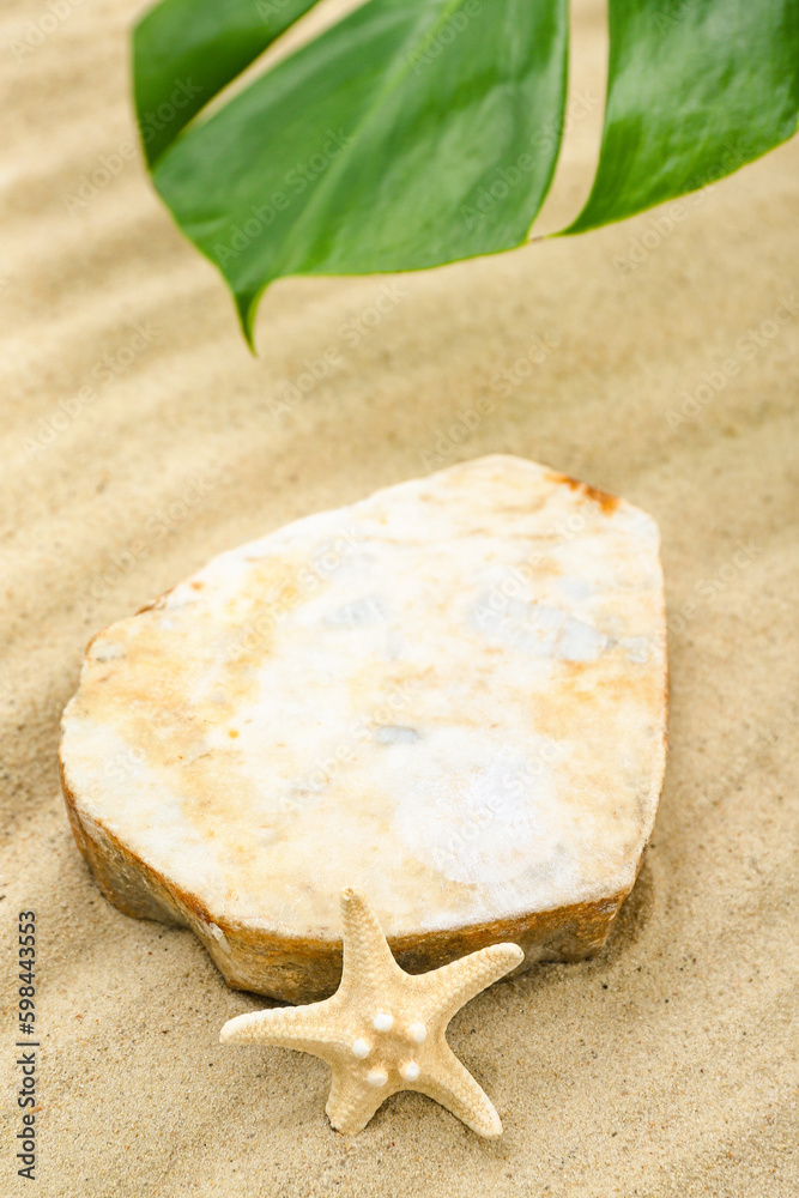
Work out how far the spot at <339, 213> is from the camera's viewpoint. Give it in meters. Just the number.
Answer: 0.258
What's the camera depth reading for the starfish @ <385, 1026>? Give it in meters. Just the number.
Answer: 0.264
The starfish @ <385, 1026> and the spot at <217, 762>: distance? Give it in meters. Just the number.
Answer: 0.077
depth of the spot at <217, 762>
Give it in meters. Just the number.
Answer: 0.309
